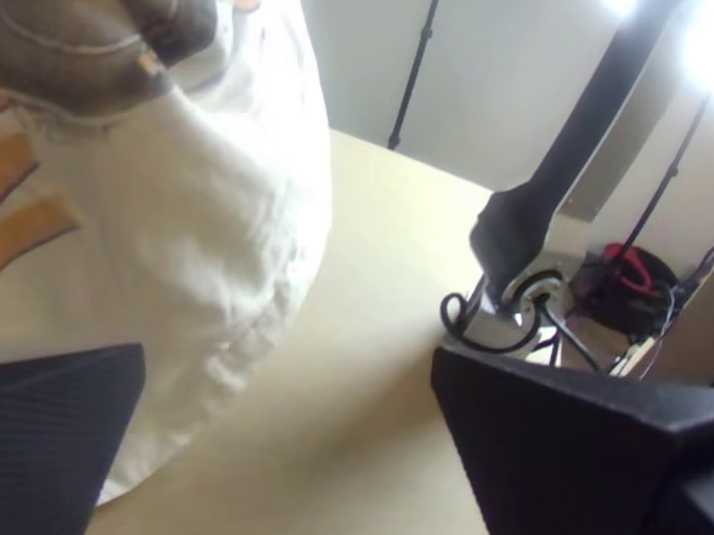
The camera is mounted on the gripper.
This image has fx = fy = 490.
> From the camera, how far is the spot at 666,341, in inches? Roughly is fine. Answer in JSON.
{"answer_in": 27}
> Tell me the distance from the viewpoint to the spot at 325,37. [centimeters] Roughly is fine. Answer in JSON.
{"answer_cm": 184}
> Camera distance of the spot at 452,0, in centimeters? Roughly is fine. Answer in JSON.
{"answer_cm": 157}
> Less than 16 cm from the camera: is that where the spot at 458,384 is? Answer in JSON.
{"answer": true}
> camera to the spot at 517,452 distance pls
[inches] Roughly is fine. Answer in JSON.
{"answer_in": 3}
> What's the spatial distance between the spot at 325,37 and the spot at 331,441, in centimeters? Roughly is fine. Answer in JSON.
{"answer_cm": 184}
